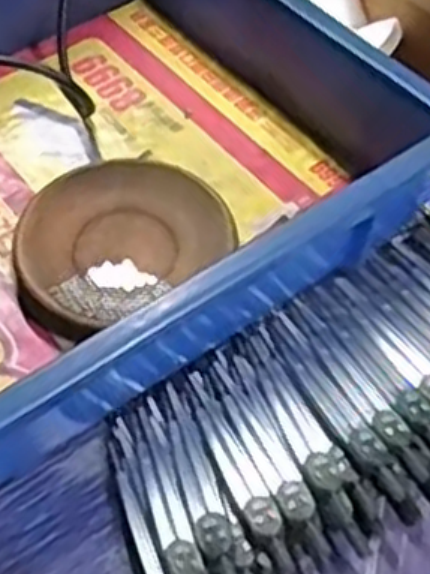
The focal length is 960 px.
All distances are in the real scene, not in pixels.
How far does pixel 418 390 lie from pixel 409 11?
24.0cm

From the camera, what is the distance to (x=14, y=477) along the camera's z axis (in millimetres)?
441

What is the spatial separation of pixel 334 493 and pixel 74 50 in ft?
1.10

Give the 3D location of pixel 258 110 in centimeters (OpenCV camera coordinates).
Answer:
(2.7, -10.9, 59.0)

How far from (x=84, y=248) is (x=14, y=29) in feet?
0.58

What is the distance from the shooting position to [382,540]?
43.7 centimetres

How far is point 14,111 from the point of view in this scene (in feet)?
1.89

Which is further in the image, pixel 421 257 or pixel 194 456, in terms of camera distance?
pixel 421 257

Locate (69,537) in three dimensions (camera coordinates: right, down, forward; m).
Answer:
(-0.064, 0.109, 0.431)

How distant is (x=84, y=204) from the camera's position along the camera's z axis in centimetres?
52.3

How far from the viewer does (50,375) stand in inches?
15.36

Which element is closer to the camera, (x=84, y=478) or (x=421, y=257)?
(x=84, y=478)

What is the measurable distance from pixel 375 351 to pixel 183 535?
0.13 meters

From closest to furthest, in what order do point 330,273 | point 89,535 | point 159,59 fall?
point 89,535
point 330,273
point 159,59

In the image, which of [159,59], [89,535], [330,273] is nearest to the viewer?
[89,535]

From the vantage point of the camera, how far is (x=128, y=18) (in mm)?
638

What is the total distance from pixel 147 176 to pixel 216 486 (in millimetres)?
186

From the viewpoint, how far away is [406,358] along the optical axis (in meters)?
0.47

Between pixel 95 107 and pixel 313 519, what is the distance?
0.913ft

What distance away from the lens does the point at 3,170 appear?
1.796ft

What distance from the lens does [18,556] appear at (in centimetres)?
42.4

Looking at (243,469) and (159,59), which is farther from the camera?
(159,59)

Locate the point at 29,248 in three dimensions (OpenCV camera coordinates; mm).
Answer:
(-98, -20, 500)
